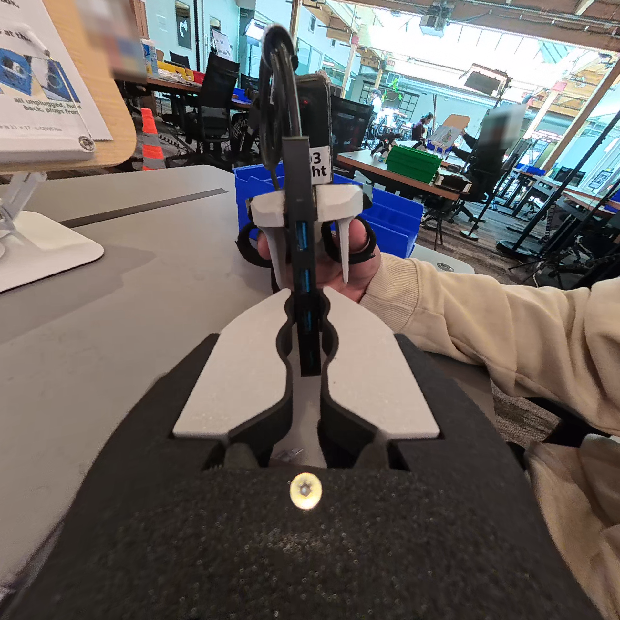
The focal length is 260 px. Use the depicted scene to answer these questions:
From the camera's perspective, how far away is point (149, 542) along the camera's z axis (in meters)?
0.043

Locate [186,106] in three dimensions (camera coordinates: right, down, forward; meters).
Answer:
(-1.279, -2.111, 2.693)

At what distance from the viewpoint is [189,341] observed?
0.259m

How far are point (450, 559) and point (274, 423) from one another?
1.72 inches

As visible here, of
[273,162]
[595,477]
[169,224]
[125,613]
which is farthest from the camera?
[169,224]

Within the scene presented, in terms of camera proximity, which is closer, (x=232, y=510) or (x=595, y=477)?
(x=232, y=510)

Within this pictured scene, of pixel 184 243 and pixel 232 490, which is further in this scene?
pixel 184 243

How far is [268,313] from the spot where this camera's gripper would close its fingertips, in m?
0.043

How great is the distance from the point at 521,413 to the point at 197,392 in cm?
168.0

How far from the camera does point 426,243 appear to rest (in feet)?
9.053

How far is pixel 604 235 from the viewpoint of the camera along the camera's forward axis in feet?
7.882

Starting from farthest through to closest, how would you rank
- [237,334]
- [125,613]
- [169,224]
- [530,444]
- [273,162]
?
[169,224]
[530,444]
[273,162]
[237,334]
[125,613]

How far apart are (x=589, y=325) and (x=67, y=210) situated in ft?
2.285

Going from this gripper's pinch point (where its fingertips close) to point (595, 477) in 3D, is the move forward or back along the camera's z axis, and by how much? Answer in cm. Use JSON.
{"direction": "forward", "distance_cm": 14.8}

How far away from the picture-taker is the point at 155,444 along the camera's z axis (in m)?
0.060

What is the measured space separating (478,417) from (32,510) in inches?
9.09

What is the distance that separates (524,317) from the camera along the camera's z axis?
30.5 cm

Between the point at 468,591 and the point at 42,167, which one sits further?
the point at 42,167

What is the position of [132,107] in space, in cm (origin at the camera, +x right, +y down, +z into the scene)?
(-262.4, -299.7, 384.7)

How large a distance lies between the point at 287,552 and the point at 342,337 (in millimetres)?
61

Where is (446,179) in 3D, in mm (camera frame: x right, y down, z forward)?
(767, -736, 1467)

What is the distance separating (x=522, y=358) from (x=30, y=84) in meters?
0.556

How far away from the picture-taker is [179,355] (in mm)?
245

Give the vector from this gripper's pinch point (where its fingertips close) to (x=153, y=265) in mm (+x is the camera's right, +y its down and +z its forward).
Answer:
(-202, -48, 195)

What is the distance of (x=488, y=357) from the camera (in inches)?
11.87

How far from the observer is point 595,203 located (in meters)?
2.219

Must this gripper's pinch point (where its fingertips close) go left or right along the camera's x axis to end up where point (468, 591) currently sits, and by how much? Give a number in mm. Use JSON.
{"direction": "right", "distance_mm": 25}
